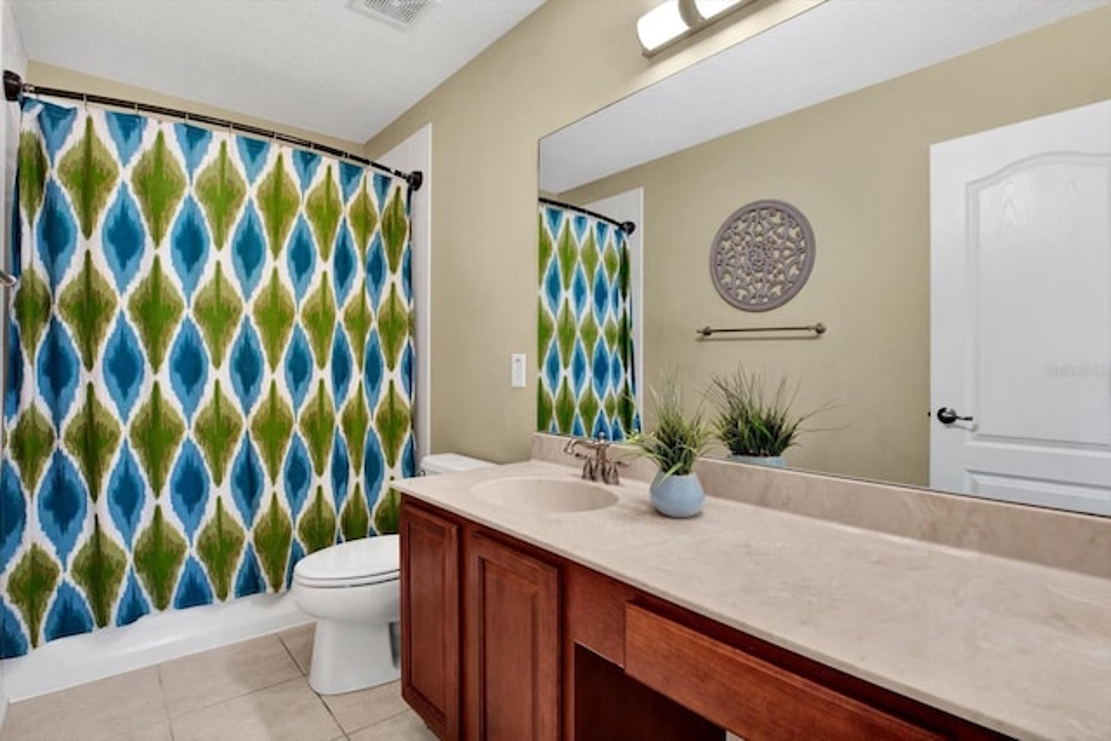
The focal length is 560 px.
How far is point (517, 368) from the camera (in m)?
2.14
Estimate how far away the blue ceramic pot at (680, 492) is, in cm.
128.9
